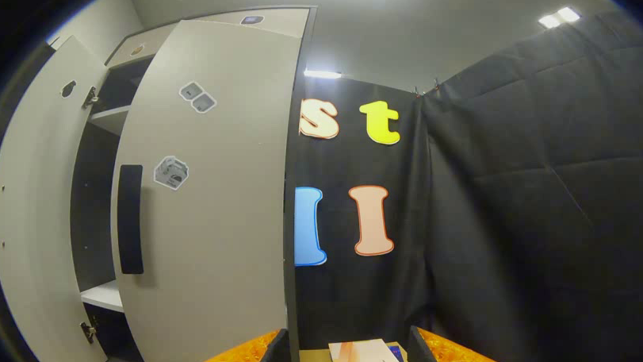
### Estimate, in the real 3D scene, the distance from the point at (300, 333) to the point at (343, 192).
That's roughly 25.6 inches.

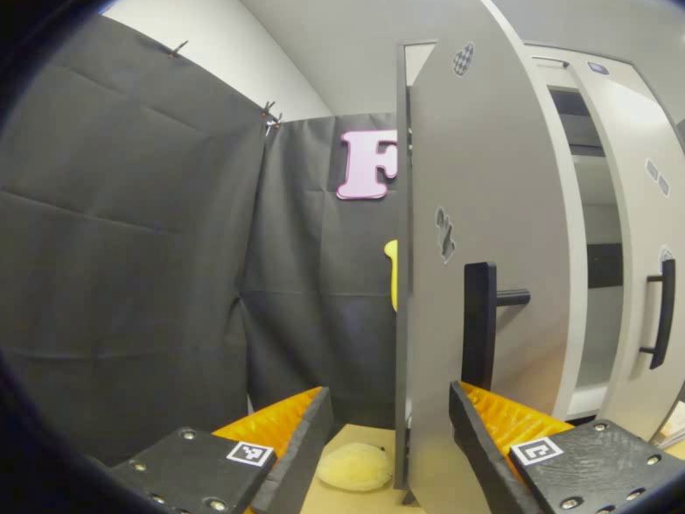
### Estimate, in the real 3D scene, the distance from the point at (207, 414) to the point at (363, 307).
That's roughly 28.2 inches.

